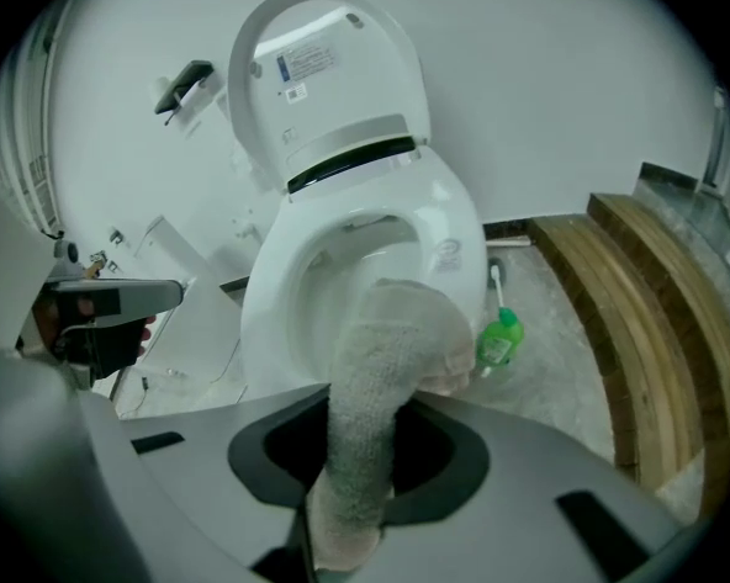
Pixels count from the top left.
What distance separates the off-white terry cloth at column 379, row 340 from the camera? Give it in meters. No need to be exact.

0.08 meters

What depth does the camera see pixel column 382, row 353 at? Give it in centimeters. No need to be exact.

8 centimeters

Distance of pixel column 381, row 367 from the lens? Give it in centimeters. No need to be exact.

7 centimeters

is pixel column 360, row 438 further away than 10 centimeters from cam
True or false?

false

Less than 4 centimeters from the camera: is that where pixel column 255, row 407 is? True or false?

false

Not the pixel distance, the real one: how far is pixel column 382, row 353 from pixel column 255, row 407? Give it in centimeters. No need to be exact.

6 centimeters

